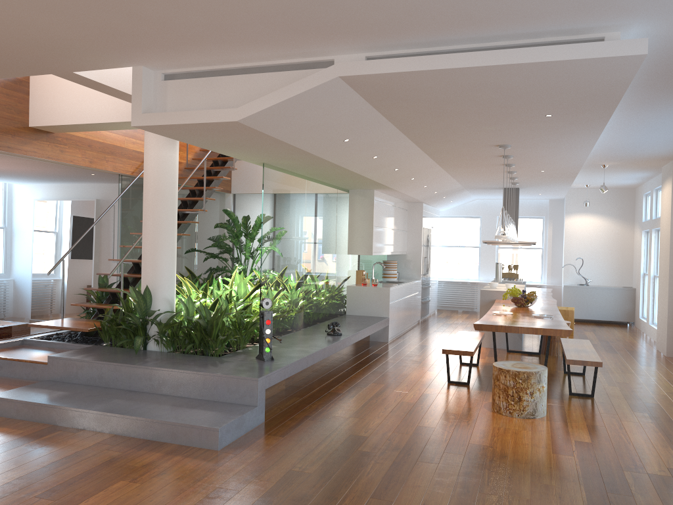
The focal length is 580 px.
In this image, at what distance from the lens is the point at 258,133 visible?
445 cm

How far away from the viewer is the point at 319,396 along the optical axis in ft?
17.9

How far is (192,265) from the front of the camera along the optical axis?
9.27 meters

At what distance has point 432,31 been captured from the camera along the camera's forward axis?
11.3 feet

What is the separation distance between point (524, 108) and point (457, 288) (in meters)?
9.14

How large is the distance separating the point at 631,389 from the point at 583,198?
675 cm

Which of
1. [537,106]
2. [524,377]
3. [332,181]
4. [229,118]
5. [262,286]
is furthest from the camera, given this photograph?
[332,181]

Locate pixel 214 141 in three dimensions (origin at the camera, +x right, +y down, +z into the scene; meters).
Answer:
(-1.02, -0.93, 4.89)

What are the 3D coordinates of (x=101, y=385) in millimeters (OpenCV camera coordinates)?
(-2028, 1148, 5029)

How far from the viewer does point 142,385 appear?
489cm

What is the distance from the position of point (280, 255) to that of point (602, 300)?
25.4 ft

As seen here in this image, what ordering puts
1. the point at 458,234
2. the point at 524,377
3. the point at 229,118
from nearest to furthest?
the point at 229,118
the point at 524,377
the point at 458,234

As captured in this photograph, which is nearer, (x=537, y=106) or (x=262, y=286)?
(x=537, y=106)

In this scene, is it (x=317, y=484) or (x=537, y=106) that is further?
(x=537, y=106)

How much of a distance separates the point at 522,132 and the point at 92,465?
4481 millimetres

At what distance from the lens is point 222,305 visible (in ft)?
18.0

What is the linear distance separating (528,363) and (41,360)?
14.5 feet

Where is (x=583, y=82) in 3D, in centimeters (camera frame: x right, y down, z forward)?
(161, -111, 379)

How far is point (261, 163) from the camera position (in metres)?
6.15

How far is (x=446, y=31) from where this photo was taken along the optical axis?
3.45 m

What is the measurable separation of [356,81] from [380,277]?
23.4 feet

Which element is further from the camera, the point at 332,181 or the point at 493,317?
the point at 332,181

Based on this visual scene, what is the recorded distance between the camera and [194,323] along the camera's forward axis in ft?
18.0
